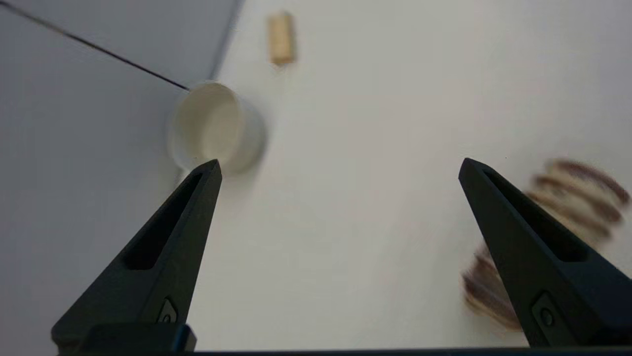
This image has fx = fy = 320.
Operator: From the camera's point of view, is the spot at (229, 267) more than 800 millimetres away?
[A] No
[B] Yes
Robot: A
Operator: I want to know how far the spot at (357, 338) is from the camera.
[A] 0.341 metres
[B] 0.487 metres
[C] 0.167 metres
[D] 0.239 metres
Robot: A
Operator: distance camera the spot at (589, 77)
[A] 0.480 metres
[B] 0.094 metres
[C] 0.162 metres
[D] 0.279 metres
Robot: D
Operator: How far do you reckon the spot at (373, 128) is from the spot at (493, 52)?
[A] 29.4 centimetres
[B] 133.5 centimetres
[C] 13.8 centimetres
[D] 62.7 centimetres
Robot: C
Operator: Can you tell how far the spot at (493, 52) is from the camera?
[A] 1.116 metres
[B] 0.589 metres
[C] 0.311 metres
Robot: C
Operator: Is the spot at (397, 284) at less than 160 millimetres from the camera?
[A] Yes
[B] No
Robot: B
